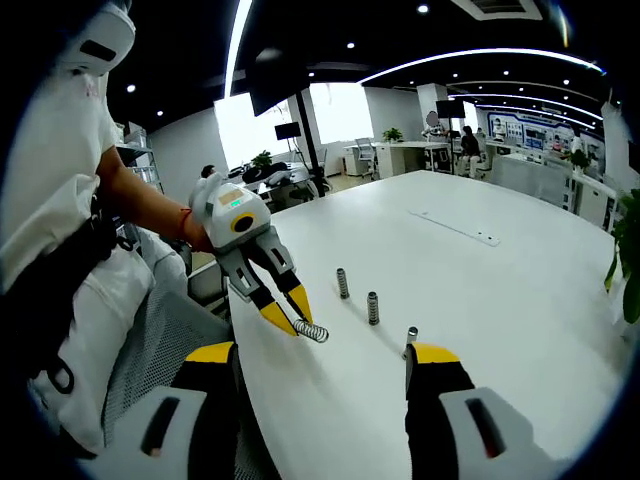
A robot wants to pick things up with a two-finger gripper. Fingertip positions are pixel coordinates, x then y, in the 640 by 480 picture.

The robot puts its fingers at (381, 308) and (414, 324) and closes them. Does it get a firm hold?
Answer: No

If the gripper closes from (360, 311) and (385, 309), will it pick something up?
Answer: Yes

